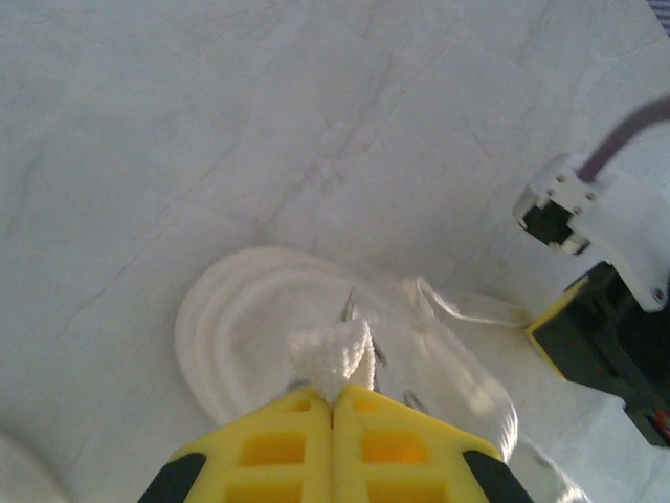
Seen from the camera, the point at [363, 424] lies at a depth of seven centimetres.
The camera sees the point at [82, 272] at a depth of nineteen centimetres.
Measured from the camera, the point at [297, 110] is twenty-four centimetres away.
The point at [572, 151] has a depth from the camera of thirty-three centimetres.
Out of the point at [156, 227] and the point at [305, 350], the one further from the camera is the point at [156, 227].
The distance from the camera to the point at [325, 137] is twenty-five centimetres.
